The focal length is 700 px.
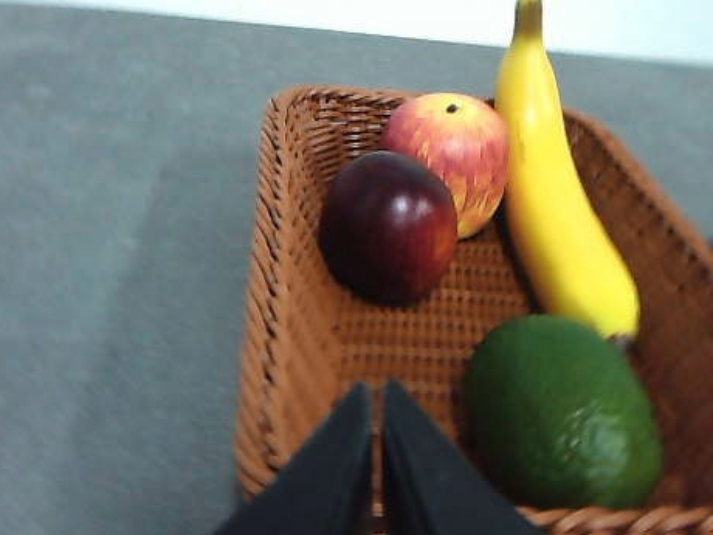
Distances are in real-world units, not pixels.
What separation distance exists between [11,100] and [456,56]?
0.405 metres

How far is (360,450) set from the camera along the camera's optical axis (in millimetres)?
98

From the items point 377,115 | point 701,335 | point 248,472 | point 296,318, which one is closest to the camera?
point 248,472

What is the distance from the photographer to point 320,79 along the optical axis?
589 millimetres

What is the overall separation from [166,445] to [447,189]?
0.159 meters

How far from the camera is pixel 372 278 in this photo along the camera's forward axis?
1.027 feet

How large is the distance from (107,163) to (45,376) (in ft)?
0.584

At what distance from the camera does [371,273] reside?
31.2cm

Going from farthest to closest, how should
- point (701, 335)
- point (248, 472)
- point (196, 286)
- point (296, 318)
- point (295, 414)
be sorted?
1. point (196, 286)
2. point (701, 335)
3. point (296, 318)
4. point (295, 414)
5. point (248, 472)

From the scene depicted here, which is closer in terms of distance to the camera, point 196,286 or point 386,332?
point 386,332

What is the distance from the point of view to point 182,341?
1.003 ft

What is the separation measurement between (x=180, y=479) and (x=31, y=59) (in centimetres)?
41.6

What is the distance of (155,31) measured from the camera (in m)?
0.634

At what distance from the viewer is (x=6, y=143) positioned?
0.427m

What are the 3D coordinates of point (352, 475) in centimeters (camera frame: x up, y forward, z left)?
(-2.7, 9.4, 0.0)

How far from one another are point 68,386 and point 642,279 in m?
0.250

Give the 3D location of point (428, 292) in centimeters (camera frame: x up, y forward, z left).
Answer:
(-1.2, 32.7, -3.4)

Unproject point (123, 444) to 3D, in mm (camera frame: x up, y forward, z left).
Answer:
(-63, 259, 83)

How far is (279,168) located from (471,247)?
12.0 cm

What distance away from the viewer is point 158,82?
0.537m

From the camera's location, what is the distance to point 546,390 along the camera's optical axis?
0.226 meters

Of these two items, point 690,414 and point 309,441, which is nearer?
point 309,441

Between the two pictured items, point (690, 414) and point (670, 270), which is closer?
point (690, 414)
